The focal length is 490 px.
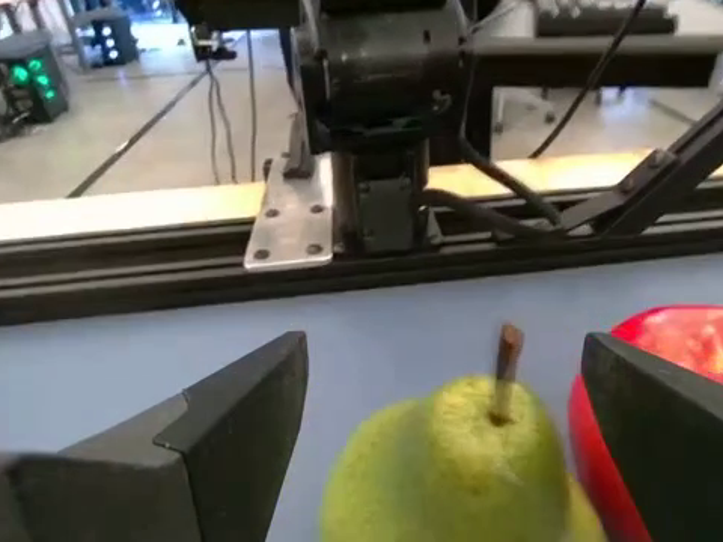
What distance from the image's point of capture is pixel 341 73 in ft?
0.737

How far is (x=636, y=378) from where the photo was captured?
8.1 cm

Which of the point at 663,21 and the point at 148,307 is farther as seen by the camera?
the point at 663,21

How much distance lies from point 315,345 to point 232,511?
17.2cm

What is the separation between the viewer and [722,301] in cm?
24.1

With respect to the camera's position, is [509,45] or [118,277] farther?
[509,45]

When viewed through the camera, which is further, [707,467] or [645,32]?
[645,32]

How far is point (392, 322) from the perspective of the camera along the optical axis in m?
0.255

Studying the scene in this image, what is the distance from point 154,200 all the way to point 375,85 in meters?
0.245

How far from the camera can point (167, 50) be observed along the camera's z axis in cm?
476.1

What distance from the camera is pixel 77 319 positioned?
0.924 feet

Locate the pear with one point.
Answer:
(458, 461)

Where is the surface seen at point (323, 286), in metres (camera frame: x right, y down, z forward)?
(-0.021, 0.009, 0.281)

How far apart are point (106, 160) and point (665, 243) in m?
3.205

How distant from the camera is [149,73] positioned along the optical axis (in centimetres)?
465.2

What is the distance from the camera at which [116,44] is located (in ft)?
14.937

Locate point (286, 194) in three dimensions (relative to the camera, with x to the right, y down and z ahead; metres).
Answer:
(-0.051, -0.052, 0.342)

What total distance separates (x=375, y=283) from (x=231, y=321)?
0.267 ft
